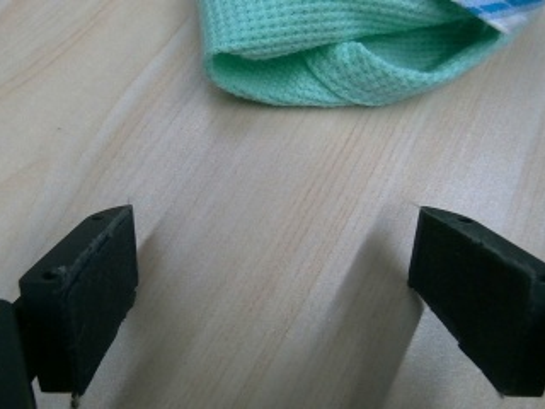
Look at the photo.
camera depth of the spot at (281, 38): 0.11m
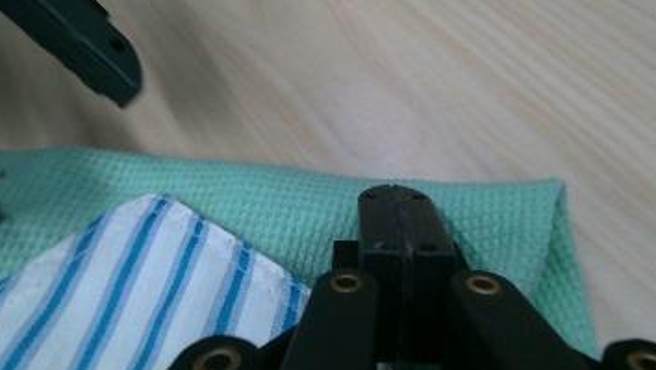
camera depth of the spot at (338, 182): 0.12m
